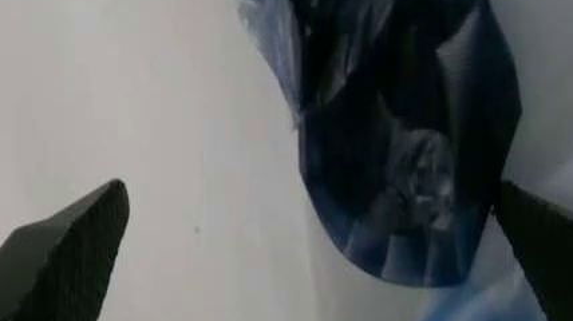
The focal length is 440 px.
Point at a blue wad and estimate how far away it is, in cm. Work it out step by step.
Location: (364, 6)
Edges: (283, 90), (498, 29)
Size in pixels = sqrt((498 - 283)**2 + (90 - 29)**2) = 223 px
Real size ~ 5.3 cm
Depth = focal length * real size / size in pixels = 440 * 5.3 / 223 = 10.5 cm
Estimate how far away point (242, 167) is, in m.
0.19
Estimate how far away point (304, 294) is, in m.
0.19
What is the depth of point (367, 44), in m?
0.11
